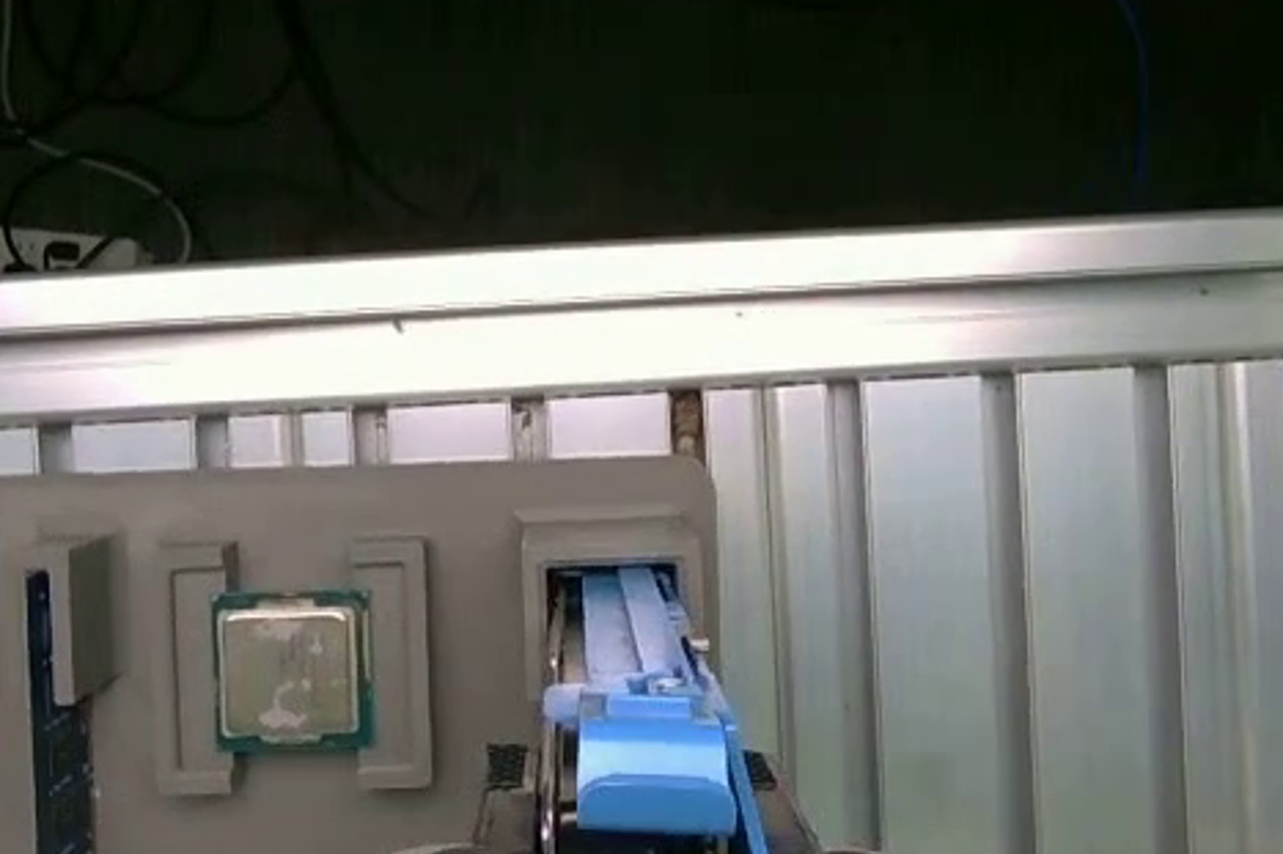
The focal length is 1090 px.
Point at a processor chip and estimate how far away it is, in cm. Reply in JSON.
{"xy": [289, 671], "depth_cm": 25.6}
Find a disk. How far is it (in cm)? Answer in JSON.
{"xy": [646, 800], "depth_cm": 11.7}
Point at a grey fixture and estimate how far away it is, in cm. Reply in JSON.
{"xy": [4, 525], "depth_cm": 26.6}
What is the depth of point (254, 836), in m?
0.268
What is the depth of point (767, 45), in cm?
110.5
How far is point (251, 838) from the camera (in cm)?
26.8
